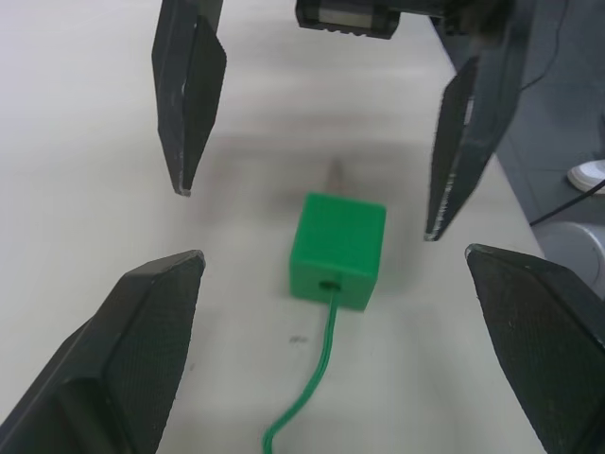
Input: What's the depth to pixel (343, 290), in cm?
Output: about 12.4 cm
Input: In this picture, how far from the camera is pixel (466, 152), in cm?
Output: about 9.5 cm
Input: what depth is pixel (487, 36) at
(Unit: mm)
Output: about 98 mm
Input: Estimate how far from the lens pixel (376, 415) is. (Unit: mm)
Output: about 111 mm
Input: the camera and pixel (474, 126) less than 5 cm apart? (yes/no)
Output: no
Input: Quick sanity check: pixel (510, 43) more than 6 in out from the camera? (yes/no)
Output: no
